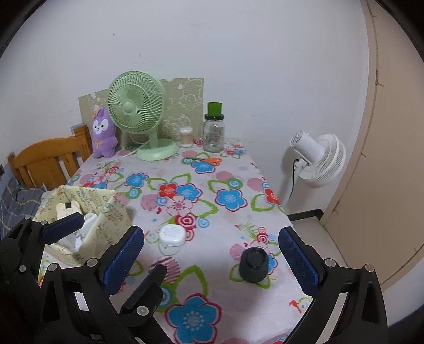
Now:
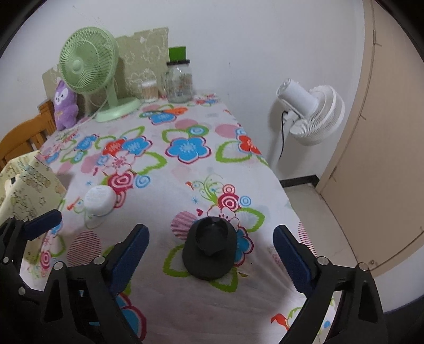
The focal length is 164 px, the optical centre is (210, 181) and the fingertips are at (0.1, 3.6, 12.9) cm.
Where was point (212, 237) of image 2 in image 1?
[256, 258]
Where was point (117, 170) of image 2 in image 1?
[179, 212]
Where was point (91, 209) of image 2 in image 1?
[168, 241]
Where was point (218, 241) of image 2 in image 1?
[259, 261]
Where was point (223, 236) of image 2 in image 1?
[262, 258]
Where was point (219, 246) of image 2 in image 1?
[260, 263]
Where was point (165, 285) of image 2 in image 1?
[231, 287]
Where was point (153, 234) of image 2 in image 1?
[219, 258]
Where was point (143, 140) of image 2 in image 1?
[193, 188]
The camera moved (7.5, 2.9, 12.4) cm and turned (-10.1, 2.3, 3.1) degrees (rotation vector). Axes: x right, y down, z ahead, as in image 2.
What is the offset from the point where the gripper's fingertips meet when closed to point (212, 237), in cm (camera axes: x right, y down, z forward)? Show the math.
Match in image 1: (256, 258)
Lens distortion: too large to triangulate
Depth by eye: about 16.2 cm
Right of the camera: about 0.2 cm
Down from the camera: about 5.8 cm
From the fingertips = (right, down, depth) - fingertips = (0.2, 5.8, 16.2) - (0.1, 3.6, 12.9) = (0.1, 2.2, 3.3) cm
If I closed now, would that point be between the fingertips? no
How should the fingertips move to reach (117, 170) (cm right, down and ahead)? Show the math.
Match in image 1: (179, 212)
Lens distortion: too large to triangulate
Depth by eye: about 24.6 cm
Right of the camera: about -15.8 cm
Down from the camera: about -1.9 cm
From the fingertips = (right, down, depth) - fingertips = (-15.8, -1.9, 24.6) - (0.1, 3.6, 12.9) = (-15.9, -5.5, 11.7) cm
If I closed now, would that point be between the fingertips? no
